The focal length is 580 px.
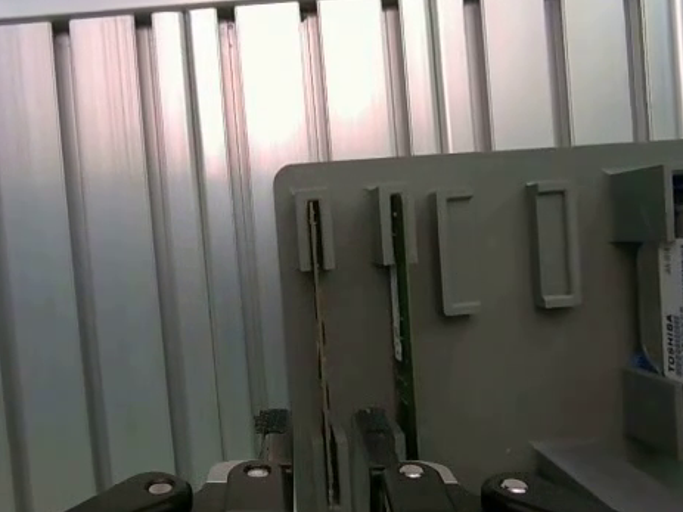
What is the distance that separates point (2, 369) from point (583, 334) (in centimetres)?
27.9

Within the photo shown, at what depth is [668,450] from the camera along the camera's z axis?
0.854 feet

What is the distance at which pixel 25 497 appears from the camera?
266 mm

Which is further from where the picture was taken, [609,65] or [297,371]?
[609,65]

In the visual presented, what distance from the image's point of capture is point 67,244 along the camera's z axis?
0.266m

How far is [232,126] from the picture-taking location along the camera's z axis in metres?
0.276

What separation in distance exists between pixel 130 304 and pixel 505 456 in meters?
0.193

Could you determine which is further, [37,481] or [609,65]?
[609,65]

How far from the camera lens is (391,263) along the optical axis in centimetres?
25.6

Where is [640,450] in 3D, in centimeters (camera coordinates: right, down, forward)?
(14.3, 9.4, 29.0)

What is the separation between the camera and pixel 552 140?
0.290m

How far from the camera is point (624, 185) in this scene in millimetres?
276

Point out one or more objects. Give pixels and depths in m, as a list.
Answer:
- gpu [323, 337]: 0.269 m

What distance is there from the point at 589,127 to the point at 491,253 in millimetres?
80

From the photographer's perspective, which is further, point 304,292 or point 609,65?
point 609,65

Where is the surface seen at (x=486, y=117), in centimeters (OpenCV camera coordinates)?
(7.0, -6.8, 28.9)

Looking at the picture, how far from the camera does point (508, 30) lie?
288mm

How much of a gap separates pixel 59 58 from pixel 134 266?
0.353 feet
